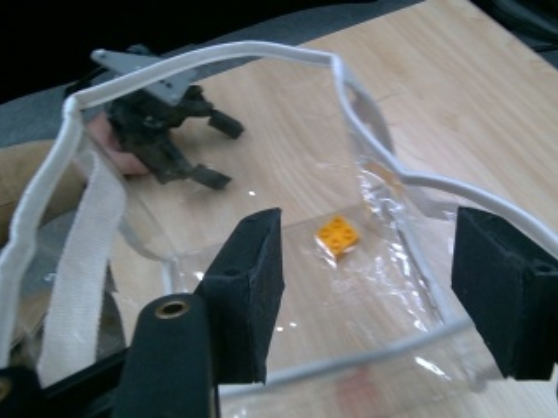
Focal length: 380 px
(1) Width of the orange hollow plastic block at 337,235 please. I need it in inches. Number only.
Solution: 1.3
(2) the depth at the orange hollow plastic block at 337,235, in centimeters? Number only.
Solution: 36.8
